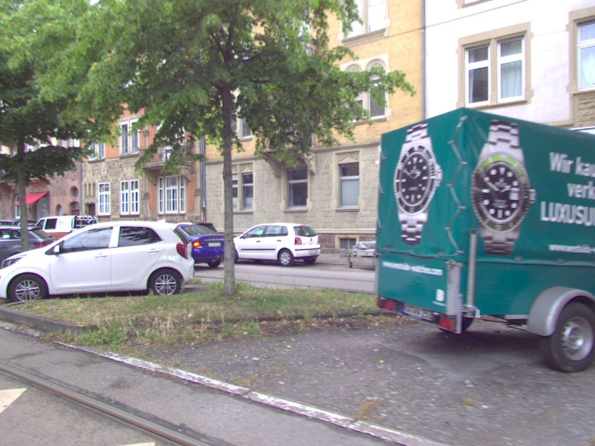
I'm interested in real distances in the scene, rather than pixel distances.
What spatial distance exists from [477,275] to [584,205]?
1.54 metres

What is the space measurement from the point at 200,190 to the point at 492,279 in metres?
20.8

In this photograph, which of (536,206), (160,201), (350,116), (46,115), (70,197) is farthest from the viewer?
(70,197)

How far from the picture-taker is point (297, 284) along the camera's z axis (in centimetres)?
1066

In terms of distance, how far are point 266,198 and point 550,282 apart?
17.4m

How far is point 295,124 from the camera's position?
26.5 ft

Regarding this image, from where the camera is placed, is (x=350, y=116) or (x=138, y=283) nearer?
(x=350, y=116)

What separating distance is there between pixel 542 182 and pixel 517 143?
1.56 ft

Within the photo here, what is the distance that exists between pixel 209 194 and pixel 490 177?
799 inches

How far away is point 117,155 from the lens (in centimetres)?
2801

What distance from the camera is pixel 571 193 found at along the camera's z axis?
4.37 metres

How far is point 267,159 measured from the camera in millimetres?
19891

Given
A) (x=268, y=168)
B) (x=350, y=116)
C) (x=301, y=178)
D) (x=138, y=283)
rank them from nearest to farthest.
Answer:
1. (x=350, y=116)
2. (x=138, y=283)
3. (x=268, y=168)
4. (x=301, y=178)

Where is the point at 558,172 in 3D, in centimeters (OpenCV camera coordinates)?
(248, -46, 428)

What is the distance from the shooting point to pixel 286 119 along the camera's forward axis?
7.65 m

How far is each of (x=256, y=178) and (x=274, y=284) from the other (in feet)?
37.0

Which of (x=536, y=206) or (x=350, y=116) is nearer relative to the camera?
(x=536, y=206)

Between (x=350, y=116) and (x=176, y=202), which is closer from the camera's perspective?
(x=350, y=116)

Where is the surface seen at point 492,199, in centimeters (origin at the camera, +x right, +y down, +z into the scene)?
(173, -21, 399)

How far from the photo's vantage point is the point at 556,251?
4243mm

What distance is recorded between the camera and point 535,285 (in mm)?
4161

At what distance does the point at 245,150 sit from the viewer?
21.8 meters

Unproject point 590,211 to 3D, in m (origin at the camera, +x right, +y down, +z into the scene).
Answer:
(2.90, -0.11, 4.46)
